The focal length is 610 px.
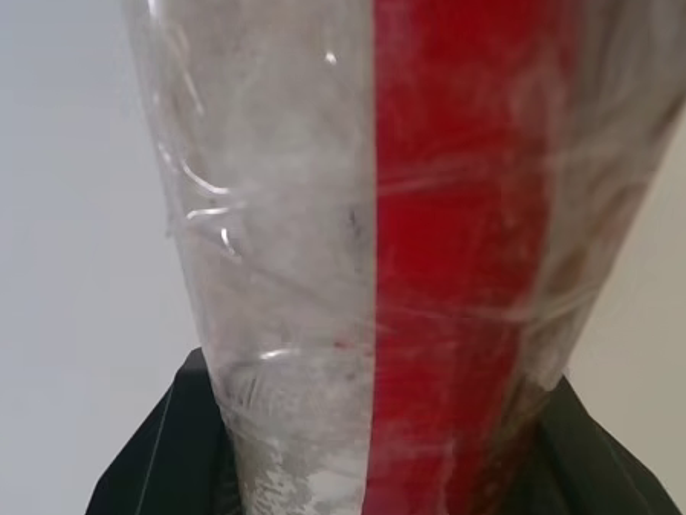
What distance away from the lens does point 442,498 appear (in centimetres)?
6.9

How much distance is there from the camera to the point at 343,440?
2.52 inches

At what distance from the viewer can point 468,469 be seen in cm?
6.7

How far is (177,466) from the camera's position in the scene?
6.2cm

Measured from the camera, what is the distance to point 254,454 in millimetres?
68

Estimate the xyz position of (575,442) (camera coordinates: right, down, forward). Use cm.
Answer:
(2.5, 2.0, 6.6)

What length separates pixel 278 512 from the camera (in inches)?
2.81

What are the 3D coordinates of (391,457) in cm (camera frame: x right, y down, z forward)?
(0.5, 2.2, 6.5)

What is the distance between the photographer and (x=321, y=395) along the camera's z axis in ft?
0.207

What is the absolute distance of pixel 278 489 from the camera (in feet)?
0.228

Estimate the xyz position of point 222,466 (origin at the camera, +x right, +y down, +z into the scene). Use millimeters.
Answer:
(-13, 23, 64)

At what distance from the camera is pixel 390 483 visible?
66 mm

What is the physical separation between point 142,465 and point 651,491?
5.6cm
